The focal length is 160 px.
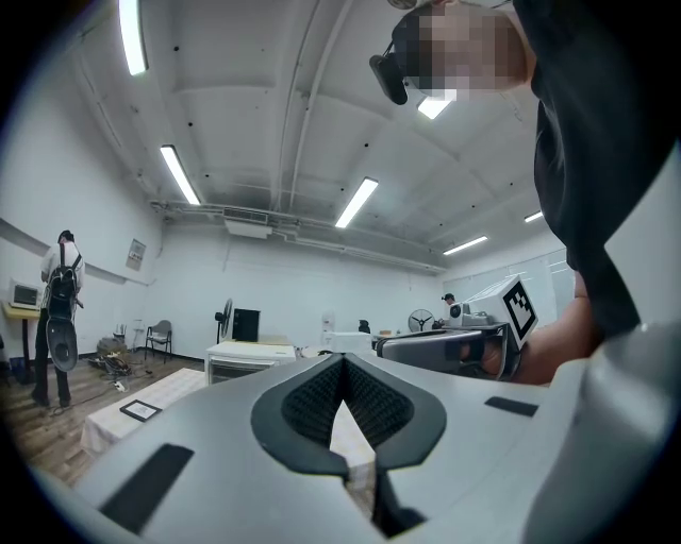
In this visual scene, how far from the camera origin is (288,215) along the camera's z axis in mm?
2670

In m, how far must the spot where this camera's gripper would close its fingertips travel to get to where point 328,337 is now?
3.343

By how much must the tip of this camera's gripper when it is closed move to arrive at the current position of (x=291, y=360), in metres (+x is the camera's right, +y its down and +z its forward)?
(-0.232, 0.346, 0.554)

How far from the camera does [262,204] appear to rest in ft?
10.087

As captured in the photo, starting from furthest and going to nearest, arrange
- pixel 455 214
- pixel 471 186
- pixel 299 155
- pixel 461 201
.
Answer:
pixel 455 214
pixel 461 201
pixel 471 186
pixel 299 155

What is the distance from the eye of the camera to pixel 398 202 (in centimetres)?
322.6

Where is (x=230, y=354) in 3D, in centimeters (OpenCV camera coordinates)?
(-48.1, 35.6, 58.0)

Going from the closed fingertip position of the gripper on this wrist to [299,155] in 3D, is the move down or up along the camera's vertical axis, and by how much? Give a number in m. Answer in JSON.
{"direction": "up", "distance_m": 1.745}

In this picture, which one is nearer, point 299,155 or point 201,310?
point 299,155

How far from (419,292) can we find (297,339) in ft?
12.211

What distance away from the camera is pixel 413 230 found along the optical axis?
4244 millimetres

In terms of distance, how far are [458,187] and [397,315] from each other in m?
3.358

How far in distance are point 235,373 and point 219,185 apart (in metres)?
3.325

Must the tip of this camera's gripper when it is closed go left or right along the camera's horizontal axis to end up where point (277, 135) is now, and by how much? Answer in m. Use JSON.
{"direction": "left", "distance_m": 0.813}

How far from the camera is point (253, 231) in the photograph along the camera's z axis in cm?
296.1

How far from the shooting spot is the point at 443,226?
3.920 meters

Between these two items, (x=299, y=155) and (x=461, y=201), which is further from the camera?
(x=461, y=201)

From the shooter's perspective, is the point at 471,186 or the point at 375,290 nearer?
the point at 471,186

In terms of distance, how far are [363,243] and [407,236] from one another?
153.3 cm

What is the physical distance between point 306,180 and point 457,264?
4837 millimetres

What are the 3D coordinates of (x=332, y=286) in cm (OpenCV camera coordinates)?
(-18.2, 30.5, 375.1)

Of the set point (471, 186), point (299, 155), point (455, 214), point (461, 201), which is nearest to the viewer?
point (299, 155)

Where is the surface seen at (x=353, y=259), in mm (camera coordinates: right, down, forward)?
(347, -352, 4093)

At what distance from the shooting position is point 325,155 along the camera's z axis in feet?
7.228

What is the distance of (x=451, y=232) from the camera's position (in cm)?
373.2

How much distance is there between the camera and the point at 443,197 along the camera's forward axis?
2.880m

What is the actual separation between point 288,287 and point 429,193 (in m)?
3.598
